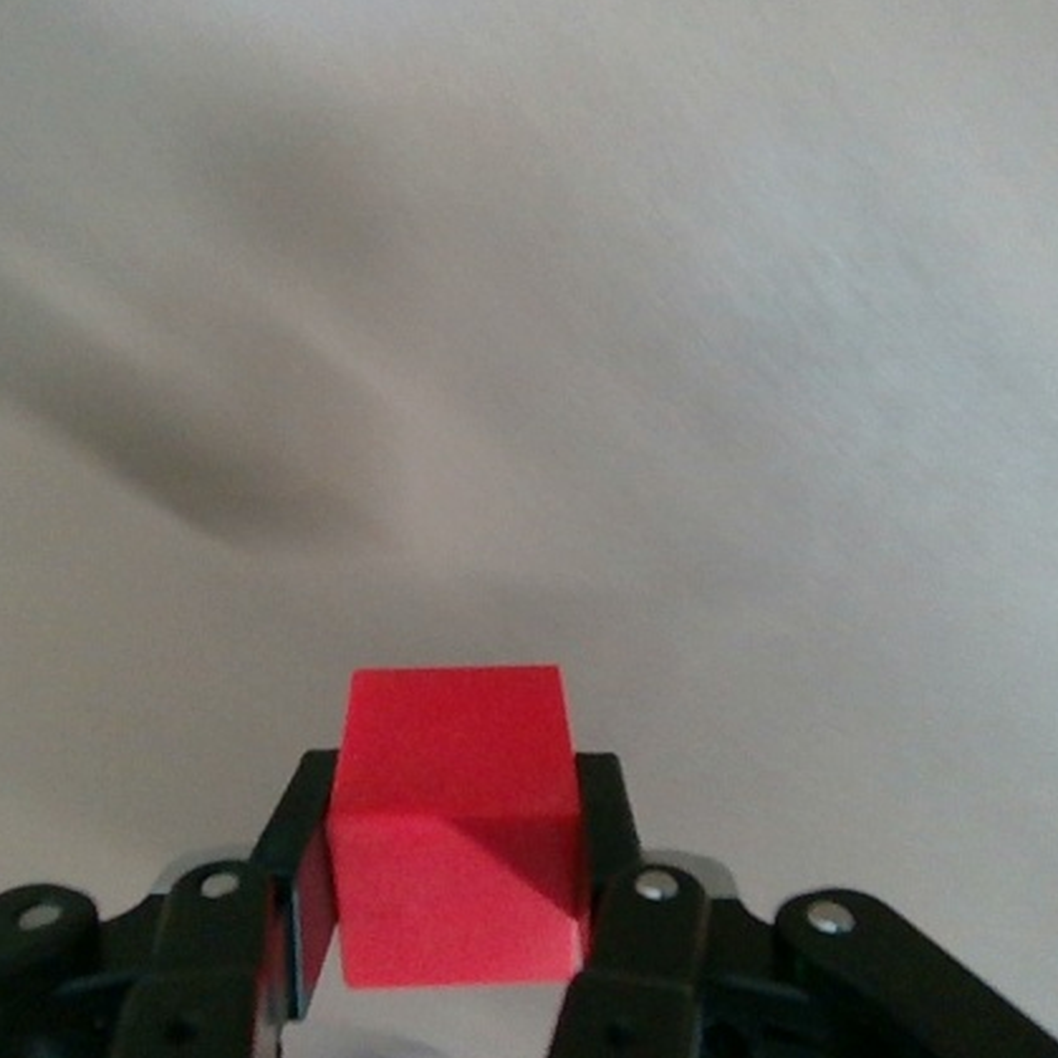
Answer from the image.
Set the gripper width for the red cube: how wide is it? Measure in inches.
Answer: 1.4in.
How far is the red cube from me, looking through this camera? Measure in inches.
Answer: 5.4in.
